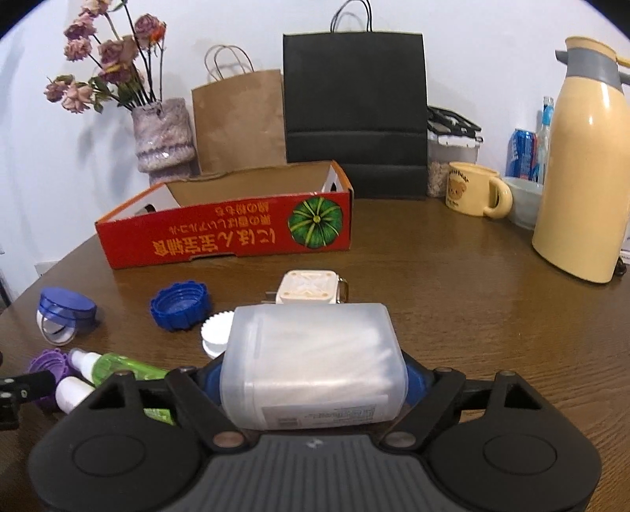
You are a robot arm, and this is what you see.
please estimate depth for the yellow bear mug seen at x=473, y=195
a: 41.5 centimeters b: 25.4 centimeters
a: 41.5 centimeters
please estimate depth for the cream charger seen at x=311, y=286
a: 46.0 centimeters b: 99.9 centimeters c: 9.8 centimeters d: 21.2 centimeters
d: 21.2 centimeters
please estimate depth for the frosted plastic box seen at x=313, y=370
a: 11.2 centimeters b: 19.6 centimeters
a: 11.2 centimeters
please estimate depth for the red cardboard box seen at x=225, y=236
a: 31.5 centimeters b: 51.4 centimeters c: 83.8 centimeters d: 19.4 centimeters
a: 31.5 centimeters
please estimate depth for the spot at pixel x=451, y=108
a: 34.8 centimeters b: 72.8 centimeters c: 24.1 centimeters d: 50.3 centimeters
d: 50.3 centimeters
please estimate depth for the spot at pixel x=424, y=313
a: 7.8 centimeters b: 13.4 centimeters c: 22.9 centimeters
c: 22.9 centimeters
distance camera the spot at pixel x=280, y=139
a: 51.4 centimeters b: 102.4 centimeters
a: 51.4 centimeters
